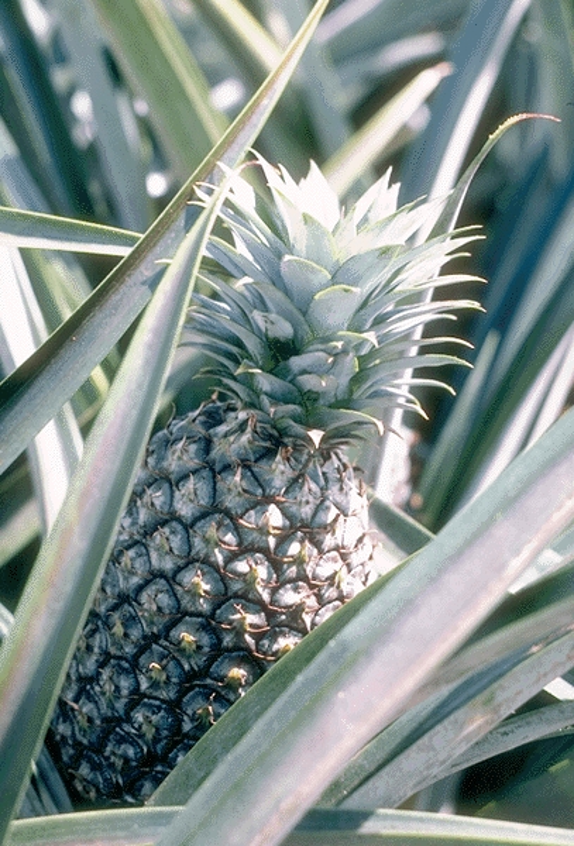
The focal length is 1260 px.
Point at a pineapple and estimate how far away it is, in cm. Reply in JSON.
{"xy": [254, 474], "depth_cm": 52.9}
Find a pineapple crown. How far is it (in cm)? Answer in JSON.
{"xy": [325, 302], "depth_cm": 51.1}
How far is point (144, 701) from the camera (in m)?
0.545
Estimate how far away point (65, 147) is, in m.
0.733
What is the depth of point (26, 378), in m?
0.466
